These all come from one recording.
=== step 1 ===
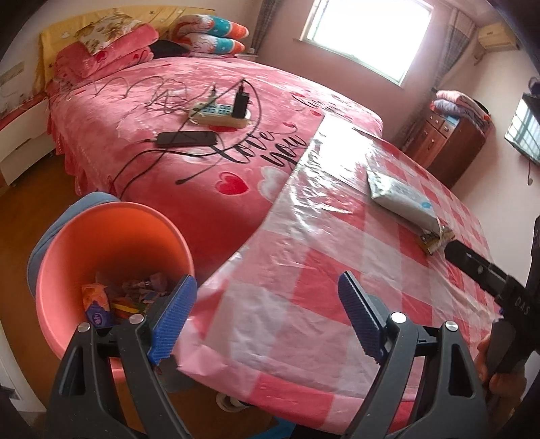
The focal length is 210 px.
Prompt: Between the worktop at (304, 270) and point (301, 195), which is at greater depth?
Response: point (301, 195)

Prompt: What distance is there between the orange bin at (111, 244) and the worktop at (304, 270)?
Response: Roughly 28.0 cm in a straight line.

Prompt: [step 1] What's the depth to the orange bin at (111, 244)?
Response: Around 25.0 cm.

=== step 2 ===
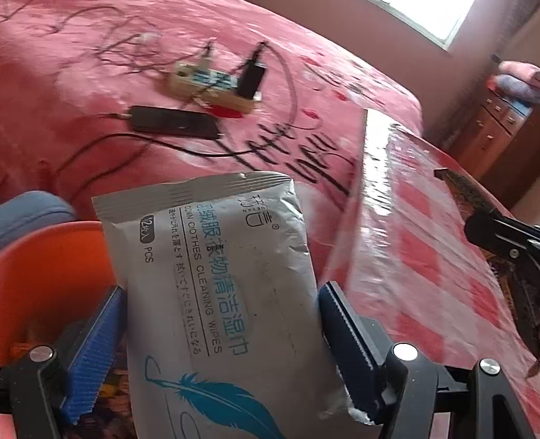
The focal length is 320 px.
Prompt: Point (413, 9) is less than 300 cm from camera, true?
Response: yes

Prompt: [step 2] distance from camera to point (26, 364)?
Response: It's 5.7 cm away.

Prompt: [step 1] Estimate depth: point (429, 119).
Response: 149.2 cm or so.

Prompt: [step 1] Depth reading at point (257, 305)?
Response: Estimated at 13.4 cm.

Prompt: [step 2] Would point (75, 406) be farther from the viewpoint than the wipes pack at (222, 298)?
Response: no

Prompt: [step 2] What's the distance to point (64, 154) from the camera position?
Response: Roughly 34.6 cm from the viewpoint.

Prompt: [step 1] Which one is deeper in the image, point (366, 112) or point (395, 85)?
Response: I think point (395, 85).

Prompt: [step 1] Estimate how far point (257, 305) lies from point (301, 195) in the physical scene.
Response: Looks like 13.1 cm.

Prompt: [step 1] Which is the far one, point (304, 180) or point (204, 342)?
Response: Point (304, 180) is further away.

